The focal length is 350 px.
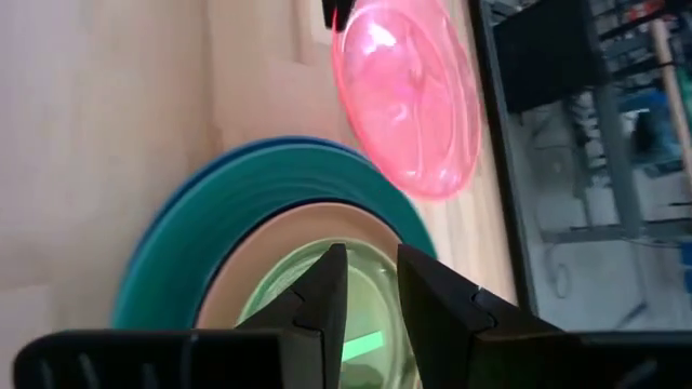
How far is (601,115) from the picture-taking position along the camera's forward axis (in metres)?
2.205

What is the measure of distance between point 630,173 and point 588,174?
0.430 meters

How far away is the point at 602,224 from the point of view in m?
2.550

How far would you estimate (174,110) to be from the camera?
224 mm

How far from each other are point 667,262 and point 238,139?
5.641m

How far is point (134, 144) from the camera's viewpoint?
0.207m

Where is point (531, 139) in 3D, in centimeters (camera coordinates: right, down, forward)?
(135.3, -40.6, 250.4)

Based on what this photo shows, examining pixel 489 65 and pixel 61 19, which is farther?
pixel 489 65

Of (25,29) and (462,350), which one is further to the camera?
(25,29)

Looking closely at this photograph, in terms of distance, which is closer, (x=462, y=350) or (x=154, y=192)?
(x=462, y=350)

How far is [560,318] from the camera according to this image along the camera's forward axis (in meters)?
2.415

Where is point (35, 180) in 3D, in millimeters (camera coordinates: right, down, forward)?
(-156, -8, 175)

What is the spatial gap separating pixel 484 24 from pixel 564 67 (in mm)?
1868

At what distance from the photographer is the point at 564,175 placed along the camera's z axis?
2.783 m

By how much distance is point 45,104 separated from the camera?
18.3 cm

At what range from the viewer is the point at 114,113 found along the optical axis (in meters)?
0.202

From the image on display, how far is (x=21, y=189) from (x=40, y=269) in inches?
1.60
